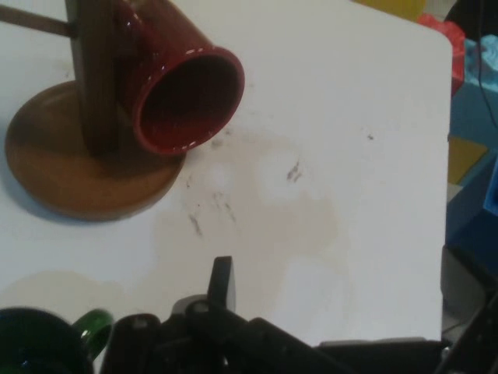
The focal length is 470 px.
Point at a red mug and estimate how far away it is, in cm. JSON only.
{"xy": [180, 83], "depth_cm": 42.8}
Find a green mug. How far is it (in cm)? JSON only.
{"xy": [39, 343], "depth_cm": 26.7}
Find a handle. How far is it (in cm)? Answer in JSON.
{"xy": [94, 326], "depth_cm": 27.7}
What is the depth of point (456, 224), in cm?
71.7
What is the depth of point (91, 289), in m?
0.357
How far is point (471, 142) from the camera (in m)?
1.173
